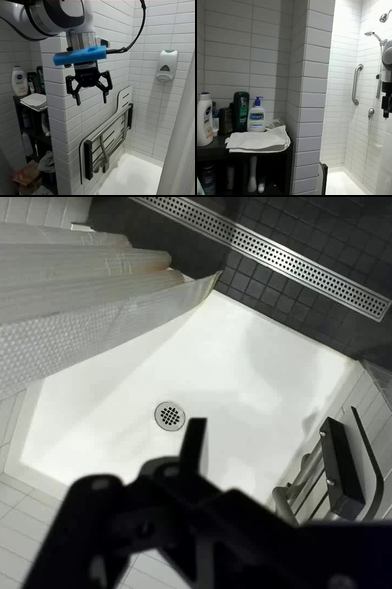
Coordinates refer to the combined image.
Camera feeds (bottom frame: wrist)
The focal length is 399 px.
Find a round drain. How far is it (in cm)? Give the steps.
Pixel: (170, 415)
Opposite edges: (159, 427), (180, 406)
Span in the image = √((180 − 159)² + (427 − 406)²) = 30 px
Physical span ≈ 11.0 cm
Distance from the camera = focal length × physical span ÷ span in the image = 399 × 11.0 ÷ 30 = 146.3 cm
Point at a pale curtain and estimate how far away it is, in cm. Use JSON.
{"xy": [29, 317], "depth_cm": 44.9}
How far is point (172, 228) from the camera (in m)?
1.24
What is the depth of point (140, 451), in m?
1.55
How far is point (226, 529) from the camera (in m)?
0.09
